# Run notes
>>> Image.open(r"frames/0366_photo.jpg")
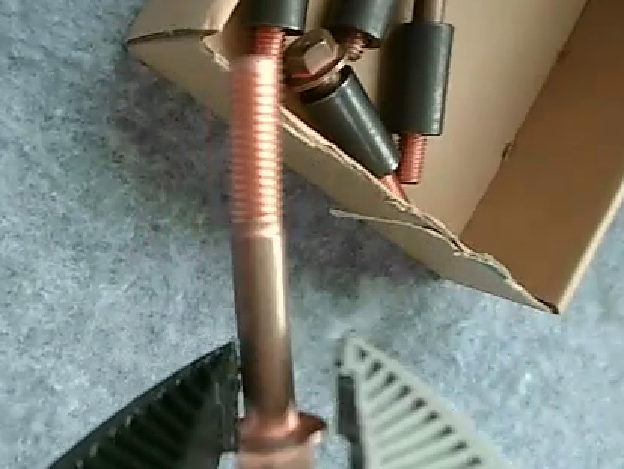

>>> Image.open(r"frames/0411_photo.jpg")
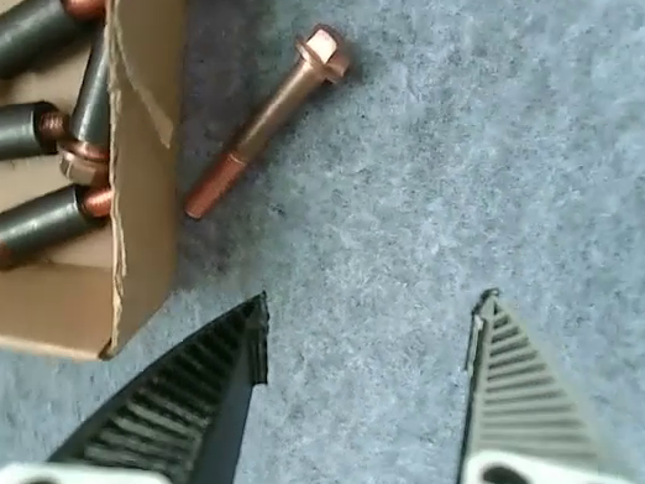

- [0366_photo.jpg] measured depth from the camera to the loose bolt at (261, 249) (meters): 0.114
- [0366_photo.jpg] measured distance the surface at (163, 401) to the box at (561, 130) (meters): 0.197
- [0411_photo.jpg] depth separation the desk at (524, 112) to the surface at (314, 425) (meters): 0.044
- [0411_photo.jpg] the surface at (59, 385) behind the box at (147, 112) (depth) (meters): 0.071
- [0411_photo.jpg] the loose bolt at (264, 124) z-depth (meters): 0.171
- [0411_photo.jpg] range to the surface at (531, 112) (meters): 0.167
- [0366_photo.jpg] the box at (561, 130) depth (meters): 0.258
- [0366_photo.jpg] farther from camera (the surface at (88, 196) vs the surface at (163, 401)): surface at (88, 196)
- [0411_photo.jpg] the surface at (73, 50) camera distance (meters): 0.182
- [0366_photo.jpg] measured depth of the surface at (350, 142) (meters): 0.210
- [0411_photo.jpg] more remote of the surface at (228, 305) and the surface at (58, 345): surface at (228, 305)
